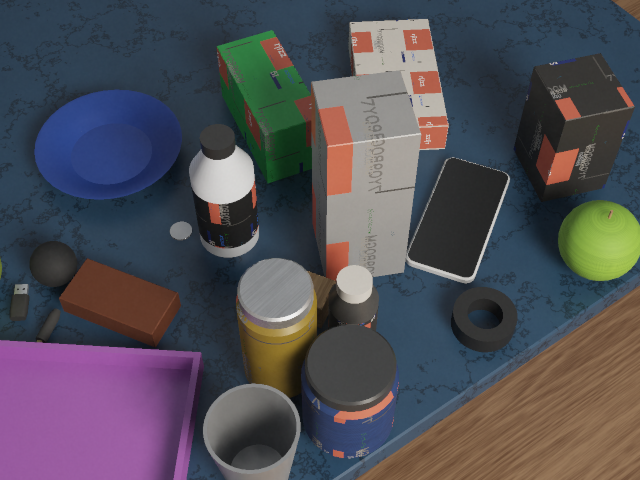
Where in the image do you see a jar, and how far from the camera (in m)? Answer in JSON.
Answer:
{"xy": [276, 322], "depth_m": 0.724}

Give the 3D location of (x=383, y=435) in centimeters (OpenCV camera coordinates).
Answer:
(5.2, 16.0, 78.3)

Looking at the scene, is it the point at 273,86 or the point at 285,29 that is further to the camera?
the point at 285,29

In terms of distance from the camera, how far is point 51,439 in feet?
2.635

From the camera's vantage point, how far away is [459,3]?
44.51 inches

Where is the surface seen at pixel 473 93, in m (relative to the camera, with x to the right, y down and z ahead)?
(0.168, -0.160, 1.044)

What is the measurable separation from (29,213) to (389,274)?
1.185 ft

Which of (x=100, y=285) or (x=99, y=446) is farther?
(x=100, y=285)

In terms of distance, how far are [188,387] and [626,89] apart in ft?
1.900

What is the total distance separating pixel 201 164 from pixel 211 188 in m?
0.023

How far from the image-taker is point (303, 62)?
3.518ft

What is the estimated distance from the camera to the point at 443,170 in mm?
969

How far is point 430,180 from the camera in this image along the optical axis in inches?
38.26

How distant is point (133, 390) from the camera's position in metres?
0.830

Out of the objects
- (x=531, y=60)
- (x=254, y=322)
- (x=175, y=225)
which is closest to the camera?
(x=254, y=322)

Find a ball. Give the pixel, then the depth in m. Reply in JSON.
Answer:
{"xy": [53, 263], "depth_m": 0.865}

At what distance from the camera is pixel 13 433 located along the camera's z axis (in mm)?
806

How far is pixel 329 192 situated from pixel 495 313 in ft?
0.677

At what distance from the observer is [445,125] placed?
96.6cm
